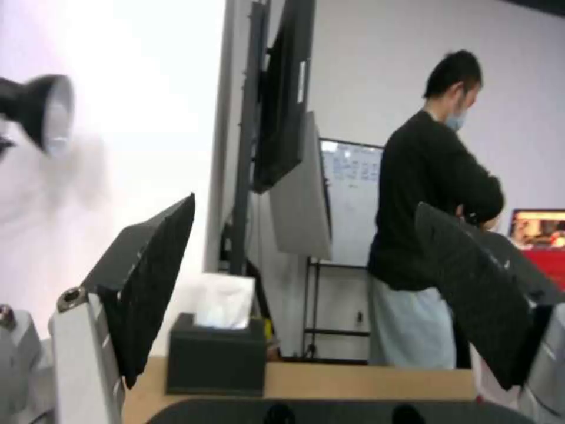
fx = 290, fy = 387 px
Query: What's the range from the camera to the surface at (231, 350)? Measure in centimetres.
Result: approximately 55.7 centimetres
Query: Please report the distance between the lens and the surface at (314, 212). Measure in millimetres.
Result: approximately 1789 millimetres
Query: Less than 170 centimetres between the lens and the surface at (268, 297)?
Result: no
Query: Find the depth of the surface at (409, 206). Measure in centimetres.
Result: approximately 122.3 centimetres
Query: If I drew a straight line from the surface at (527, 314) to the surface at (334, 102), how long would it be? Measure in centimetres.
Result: approximately 285.8 centimetres
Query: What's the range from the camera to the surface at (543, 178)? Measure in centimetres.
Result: approximately 306.2 centimetres
